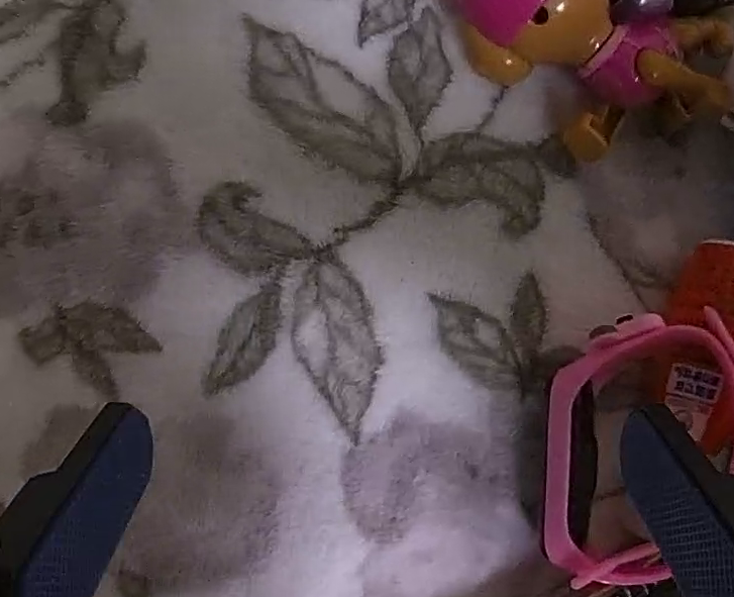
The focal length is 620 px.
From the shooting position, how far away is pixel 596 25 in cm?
13.2

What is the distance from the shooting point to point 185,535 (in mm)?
137

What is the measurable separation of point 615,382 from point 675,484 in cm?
6.0

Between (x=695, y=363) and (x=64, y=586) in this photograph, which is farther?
(x=695, y=363)

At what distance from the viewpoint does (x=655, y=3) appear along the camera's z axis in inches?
5.35

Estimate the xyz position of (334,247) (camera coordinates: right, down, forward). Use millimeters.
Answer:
(-8, -12, 148)

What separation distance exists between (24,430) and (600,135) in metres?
0.164

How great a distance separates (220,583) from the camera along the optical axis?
0.136 metres

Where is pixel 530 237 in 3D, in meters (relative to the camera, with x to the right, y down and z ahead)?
(0.041, -0.015, 0.152)

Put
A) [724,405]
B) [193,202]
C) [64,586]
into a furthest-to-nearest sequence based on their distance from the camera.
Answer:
[193,202]
[724,405]
[64,586]

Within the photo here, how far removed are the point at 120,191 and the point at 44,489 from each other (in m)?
0.085

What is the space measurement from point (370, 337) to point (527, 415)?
0.043m

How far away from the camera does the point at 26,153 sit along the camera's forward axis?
14.6 cm

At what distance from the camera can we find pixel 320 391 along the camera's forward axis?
0.473 feet

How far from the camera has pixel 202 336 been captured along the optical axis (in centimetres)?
14.4

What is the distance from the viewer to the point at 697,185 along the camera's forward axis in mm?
157

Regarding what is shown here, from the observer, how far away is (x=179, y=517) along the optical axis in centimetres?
13.8

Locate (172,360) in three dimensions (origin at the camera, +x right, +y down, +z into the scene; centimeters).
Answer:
(-4.6, 1.5, 14.2)

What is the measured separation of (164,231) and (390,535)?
9.1 centimetres

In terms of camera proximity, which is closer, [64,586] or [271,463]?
[64,586]

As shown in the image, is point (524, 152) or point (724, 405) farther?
point (524, 152)

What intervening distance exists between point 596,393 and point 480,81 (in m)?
0.087

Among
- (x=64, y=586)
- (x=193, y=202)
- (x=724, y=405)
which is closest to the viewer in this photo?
(x=64, y=586)
